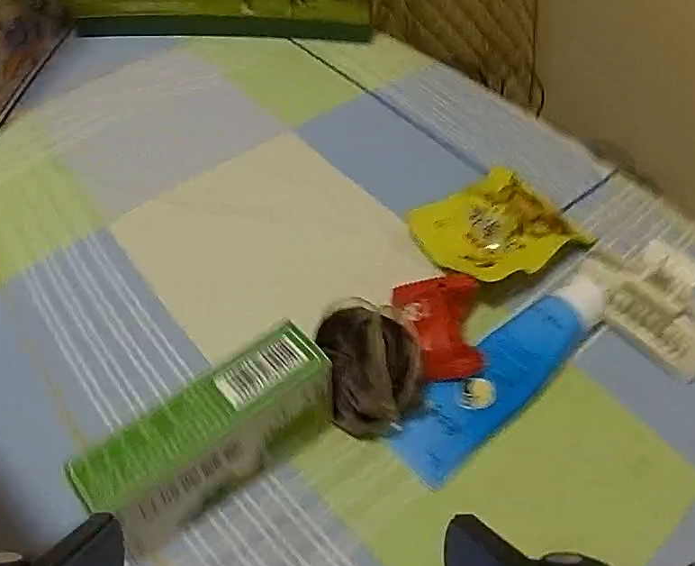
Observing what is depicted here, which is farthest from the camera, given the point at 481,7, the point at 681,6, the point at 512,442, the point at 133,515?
the point at 481,7

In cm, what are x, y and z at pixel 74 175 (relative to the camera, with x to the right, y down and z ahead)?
(-18.1, -7.6, 42.2)

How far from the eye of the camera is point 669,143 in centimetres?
86.0

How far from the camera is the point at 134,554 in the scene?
0.827 ft

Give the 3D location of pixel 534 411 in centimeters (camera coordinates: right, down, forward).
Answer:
(9.1, 6.0, 31.2)

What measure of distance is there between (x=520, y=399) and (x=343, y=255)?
0.426ft

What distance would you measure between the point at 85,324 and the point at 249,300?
9.0 cm

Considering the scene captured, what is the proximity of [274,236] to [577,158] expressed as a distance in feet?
0.72

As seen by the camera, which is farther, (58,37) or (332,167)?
(58,37)

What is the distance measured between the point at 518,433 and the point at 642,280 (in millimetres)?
100

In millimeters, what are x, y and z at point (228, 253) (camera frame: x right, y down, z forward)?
(-67, -17, 376)

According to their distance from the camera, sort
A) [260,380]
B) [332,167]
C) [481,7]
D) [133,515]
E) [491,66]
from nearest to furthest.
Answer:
[133,515], [260,380], [332,167], [481,7], [491,66]

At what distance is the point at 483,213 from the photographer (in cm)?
37.6

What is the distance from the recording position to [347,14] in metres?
0.51

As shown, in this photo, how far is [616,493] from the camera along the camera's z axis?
0.927ft

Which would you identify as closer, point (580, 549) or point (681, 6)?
point (580, 549)

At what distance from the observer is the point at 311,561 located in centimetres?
26.2

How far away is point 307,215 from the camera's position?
0.40 metres

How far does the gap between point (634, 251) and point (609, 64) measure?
61.1 centimetres

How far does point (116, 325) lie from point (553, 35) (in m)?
0.84

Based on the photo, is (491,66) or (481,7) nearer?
(481,7)

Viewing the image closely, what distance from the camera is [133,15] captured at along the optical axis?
53.3cm

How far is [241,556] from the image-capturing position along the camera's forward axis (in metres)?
0.26
